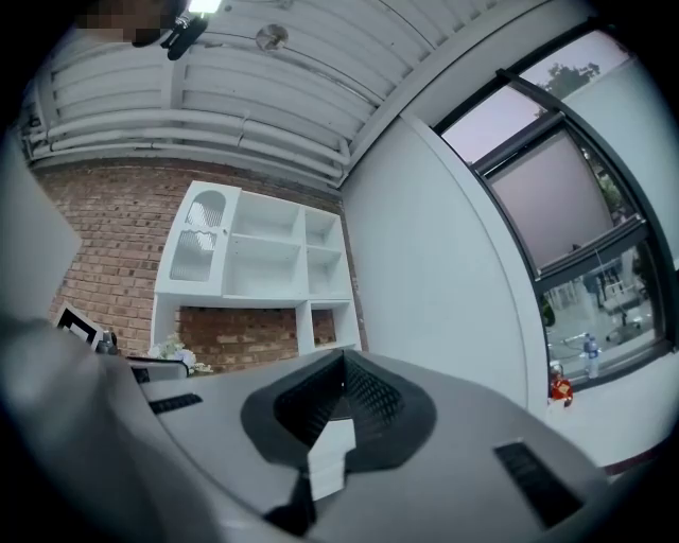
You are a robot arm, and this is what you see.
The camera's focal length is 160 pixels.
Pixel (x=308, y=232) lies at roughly 125.2 centimetres from the camera.
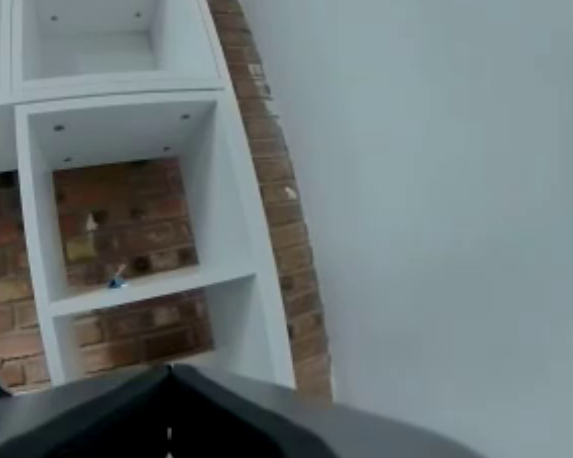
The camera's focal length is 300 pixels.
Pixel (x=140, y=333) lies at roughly 55.4 centimetres from the camera.
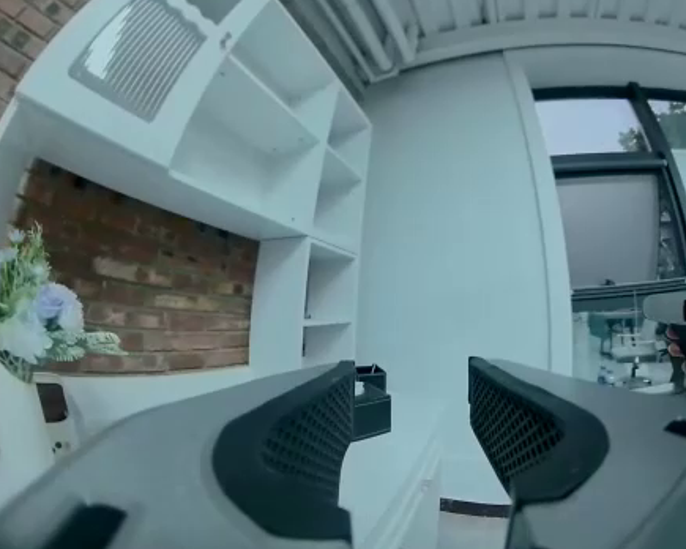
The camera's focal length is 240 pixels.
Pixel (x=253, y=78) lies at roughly 48.5 centimetres from the camera.
